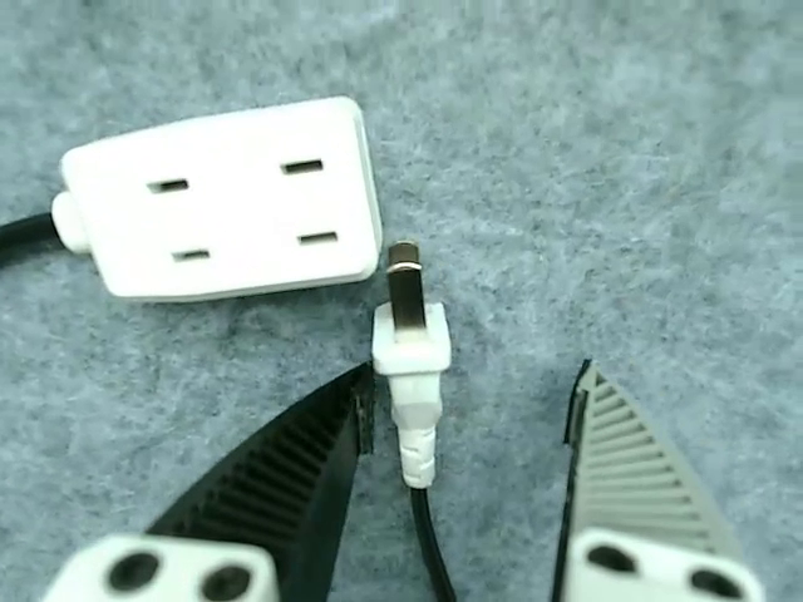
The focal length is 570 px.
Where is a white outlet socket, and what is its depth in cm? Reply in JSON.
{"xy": [215, 200], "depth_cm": 10.0}
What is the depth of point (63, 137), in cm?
11.3
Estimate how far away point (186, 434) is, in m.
0.133
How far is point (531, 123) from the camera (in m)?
0.121
